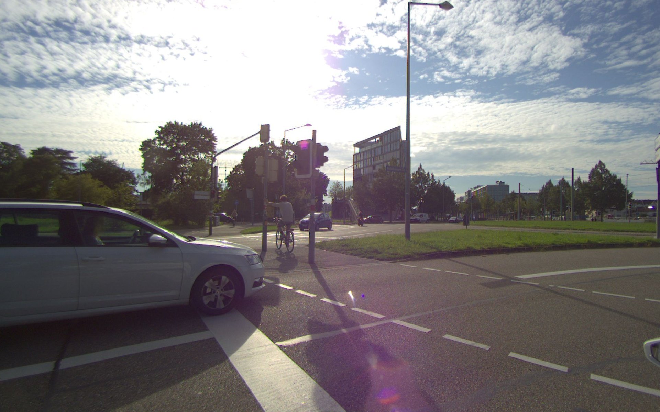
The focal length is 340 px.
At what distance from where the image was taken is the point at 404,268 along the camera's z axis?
26.8ft

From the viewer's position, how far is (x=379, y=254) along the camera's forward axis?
10072 mm

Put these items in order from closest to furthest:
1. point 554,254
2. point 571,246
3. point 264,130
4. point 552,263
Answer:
point 552,263, point 554,254, point 571,246, point 264,130

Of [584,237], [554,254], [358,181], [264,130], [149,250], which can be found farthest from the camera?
[358,181]

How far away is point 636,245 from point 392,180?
194 ft

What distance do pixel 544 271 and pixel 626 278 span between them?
1.48m

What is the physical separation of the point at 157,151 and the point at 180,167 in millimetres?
6028

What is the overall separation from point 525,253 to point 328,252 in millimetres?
6333

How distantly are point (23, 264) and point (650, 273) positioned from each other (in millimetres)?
11368

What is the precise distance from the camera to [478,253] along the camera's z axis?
428 inches

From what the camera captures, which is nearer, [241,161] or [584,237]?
[584,237]

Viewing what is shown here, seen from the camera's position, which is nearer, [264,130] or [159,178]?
[264,130]

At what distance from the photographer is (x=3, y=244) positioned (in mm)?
3476

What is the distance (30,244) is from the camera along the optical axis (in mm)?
4235

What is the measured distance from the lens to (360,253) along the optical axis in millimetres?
10589

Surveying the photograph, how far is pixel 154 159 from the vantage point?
224 feet

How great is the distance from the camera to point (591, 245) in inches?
523

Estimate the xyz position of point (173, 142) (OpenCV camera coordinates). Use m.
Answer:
(-31.28, -12.40, 66.53)

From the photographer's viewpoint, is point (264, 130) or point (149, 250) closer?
point (149, 250)

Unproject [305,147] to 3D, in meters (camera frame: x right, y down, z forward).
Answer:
(-0.70, -1.54, 8.93)

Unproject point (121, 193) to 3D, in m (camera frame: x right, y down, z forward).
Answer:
(-16.24, -1.09, 26.08)

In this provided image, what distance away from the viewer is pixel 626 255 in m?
10.7

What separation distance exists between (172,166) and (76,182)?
18.1 meters
